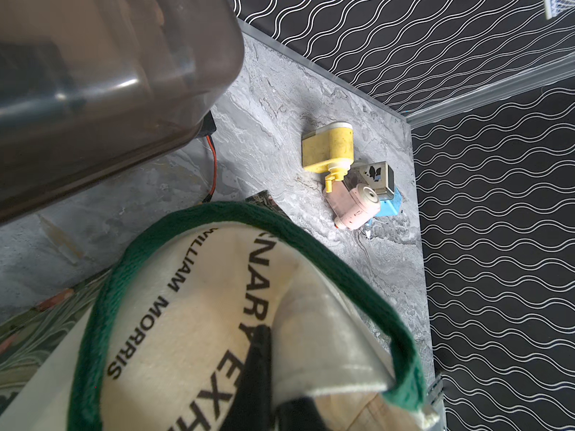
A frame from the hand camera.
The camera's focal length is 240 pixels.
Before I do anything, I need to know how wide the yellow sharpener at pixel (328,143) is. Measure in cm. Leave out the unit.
8.8
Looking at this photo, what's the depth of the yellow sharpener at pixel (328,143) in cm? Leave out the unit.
39.5
